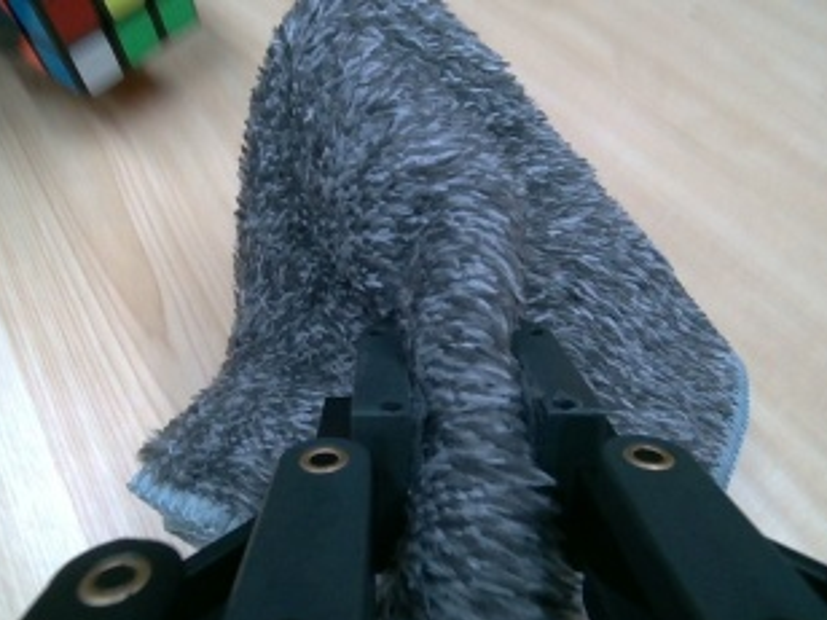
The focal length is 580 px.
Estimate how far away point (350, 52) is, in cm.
12.6
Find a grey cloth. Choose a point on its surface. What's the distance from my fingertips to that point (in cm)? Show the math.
Where the fingertips would meet: at (450, 366), depth: about 11.2 cm
Grey cloth: at (468, 253), depth: about 9.5 cm
Forward = object depth - fingertip depth = 9.5 - 11.2 = -1.7 cm
Right of the fingertips: about 0.2 cm
Down from the fingertips: about -2.0 cm
Total distance = sqrt(forward^2 + right^2 + down^2) = sqrt((-1.7)^2 + 0.2^2 + (-2.0)^2) = 2.6 cm
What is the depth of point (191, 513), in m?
0.111
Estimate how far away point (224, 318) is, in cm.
18.1
